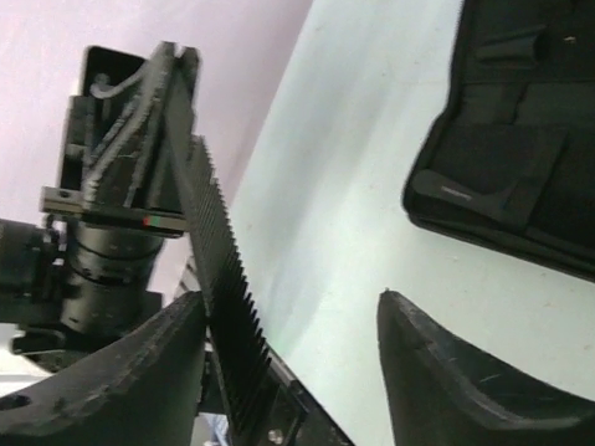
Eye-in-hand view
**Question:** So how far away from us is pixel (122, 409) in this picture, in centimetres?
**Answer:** 7.1 cm

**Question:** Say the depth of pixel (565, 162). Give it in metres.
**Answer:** 0.334 m

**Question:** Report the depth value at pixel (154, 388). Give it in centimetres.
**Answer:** 8.6 cm

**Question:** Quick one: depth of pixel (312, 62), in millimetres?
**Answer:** 688 mm

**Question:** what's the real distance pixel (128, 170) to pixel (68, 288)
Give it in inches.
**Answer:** 4.6 in

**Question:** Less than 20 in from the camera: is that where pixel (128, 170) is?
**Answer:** yep

